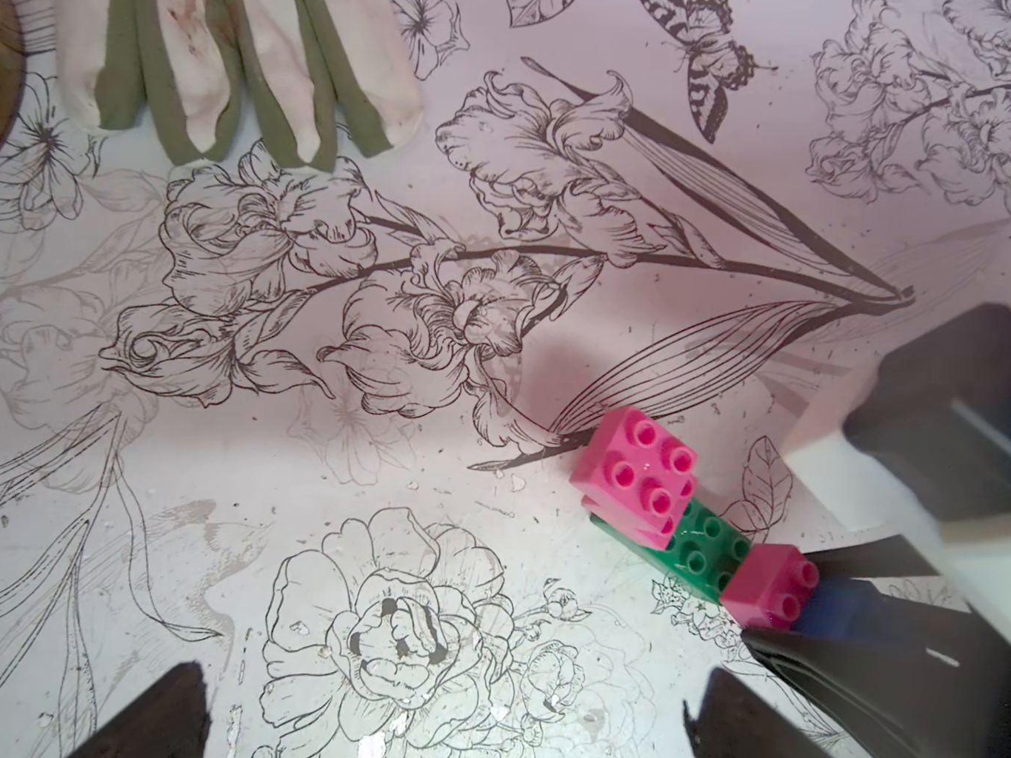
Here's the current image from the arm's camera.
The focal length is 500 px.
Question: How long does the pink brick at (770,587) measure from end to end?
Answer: 1.4 in.

